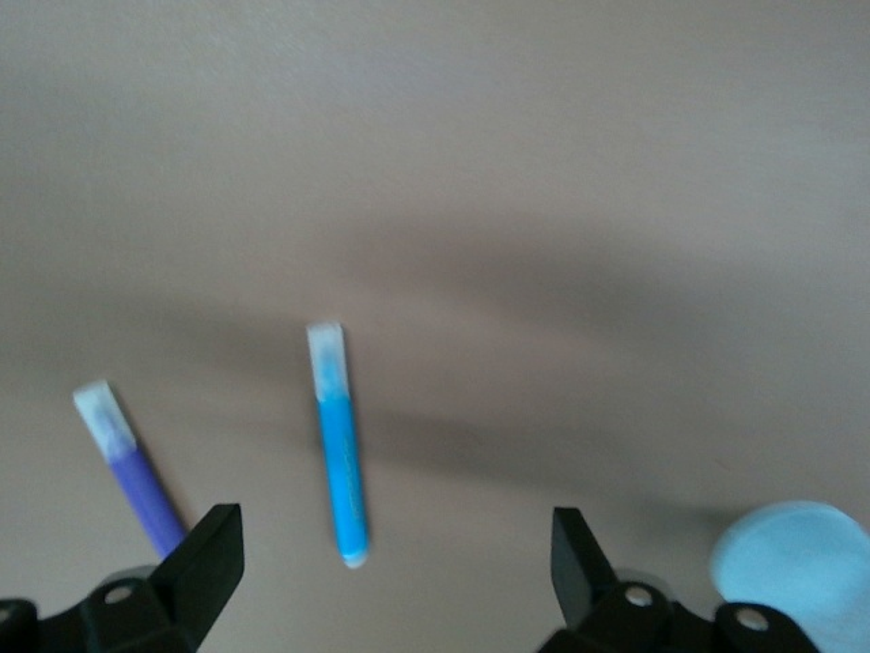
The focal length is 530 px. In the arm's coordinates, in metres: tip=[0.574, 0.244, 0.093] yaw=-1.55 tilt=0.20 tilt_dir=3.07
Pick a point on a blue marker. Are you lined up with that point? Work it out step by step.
Blue marker: at (343, 472)
Where the gripper would land: (417, 389)
Offset right in the image ≈ -0.038 m
Offset up in the image ≈ -0.043 m
Image right, in the arm's axes = (cos(yaw), sin(yaw)) = (cos(-1.55), sin(-1.55)) = (0.021, -1.000)
Image up, in the arm's axes = (-sin(yaw), cos(yaw)) = (1.000, 0.021)
Move = offset right · image right + offset up · image up = -0.038 · (0.021, -1.000) + (-0.043) · (1.000, 0.021) = (-0.044, 0.037) m
Target = tip + move = (0.574, 0.244) + (-0.044, 0.037) = (0.530, 0.281) m
Length of the move = √((-0.044)² + 0.037²) = 0.057 m
Lined up (within 0.02 m)? 0.057 ≥ 0.02, so no
